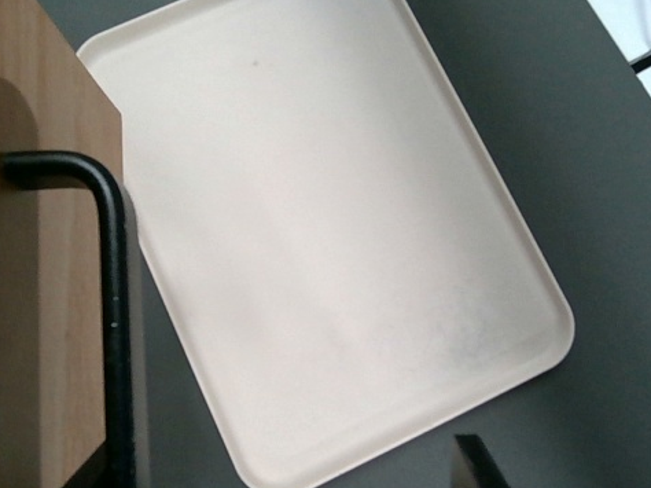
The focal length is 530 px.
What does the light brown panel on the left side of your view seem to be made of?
Wood, or something wood-like
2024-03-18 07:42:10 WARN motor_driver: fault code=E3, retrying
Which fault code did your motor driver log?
E3
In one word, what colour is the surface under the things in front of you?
Grey
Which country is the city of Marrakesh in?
Marrakesh is in Morocco.
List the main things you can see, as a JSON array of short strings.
["pale tray", "black handle", "wooden panel", "dark grey surface"]
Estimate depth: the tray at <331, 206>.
Approx. 41.3 cm.
